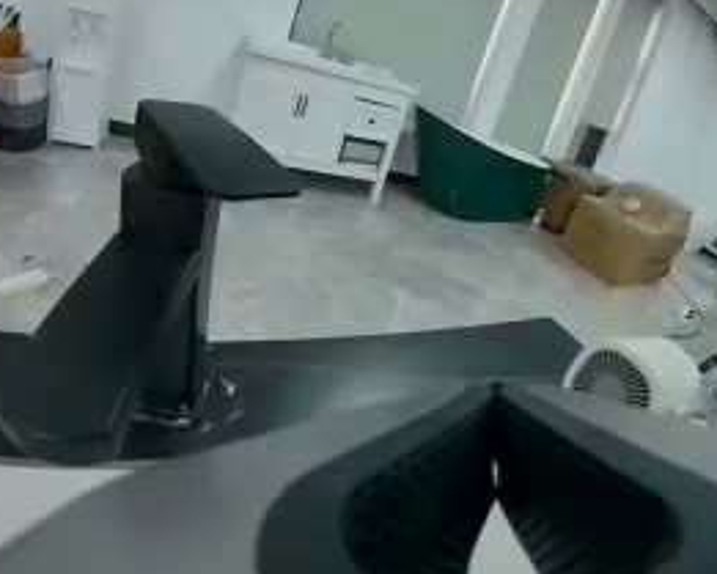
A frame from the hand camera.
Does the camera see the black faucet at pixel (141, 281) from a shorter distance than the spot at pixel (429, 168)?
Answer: yep
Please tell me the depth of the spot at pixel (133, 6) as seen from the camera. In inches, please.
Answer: approximately 80.3 in
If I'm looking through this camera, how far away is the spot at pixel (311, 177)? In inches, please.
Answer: approximately 107.0 in
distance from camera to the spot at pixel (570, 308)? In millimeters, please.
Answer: approximately 2037 mm
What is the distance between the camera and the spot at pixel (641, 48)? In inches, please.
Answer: approximately 116.4 in
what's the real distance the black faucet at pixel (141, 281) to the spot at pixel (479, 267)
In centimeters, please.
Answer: approximately 217.2 cm
